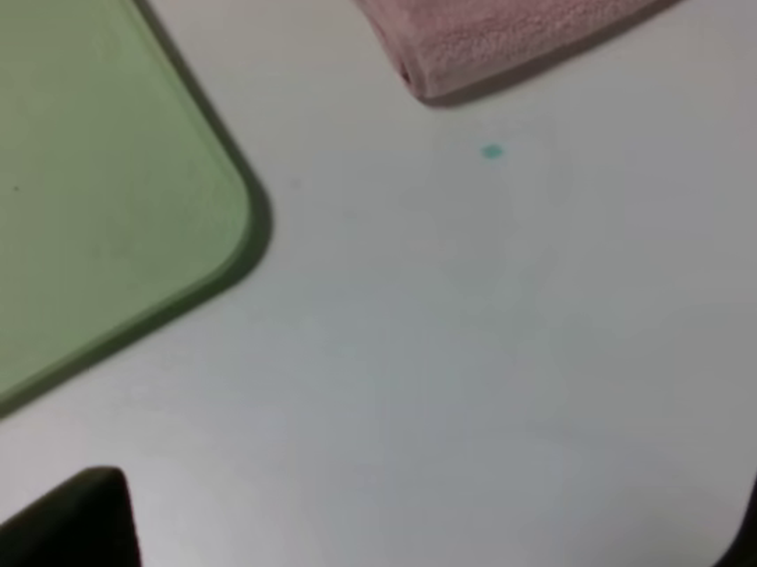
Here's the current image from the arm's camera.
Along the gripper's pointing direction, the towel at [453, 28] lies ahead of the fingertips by 0.27 meters.
